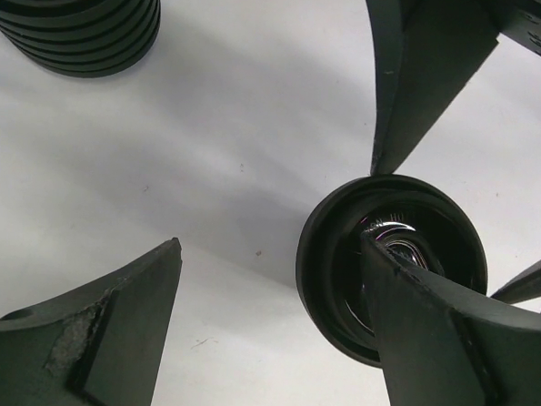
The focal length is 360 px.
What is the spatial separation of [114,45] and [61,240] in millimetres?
122

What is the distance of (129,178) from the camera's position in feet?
0.760

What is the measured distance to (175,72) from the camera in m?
0.241

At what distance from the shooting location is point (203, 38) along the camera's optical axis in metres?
0.246

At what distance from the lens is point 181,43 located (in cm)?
24.3

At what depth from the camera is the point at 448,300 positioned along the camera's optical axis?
82mm

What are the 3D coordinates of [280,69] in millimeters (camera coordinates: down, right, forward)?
(-97, 7, 258)

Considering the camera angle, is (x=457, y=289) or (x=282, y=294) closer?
(x=457, y=289)

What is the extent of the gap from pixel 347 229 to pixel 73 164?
177 millimetres

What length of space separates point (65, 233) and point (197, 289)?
0.294ft

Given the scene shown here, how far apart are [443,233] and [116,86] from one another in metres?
0.212

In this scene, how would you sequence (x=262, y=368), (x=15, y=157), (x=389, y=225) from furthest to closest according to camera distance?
(x=262, y=368) > (x=15, y=157) > (x=389, y=225)

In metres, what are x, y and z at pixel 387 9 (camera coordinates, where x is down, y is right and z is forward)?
(-0.059, 0.036, 0.108)

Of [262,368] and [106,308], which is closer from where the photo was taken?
[106,308]

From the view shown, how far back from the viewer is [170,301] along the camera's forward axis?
13.4 cm

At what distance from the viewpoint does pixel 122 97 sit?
0.762 feet

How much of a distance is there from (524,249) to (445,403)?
28.8 centimetres

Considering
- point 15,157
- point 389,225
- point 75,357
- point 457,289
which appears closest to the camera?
point 75,357

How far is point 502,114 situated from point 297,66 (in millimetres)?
187

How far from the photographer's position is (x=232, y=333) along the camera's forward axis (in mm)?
242

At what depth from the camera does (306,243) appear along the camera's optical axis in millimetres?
157

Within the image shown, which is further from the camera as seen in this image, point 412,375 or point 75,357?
point 412,375

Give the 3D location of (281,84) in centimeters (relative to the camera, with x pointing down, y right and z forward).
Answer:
(-8.6, 0.8, 25.8)
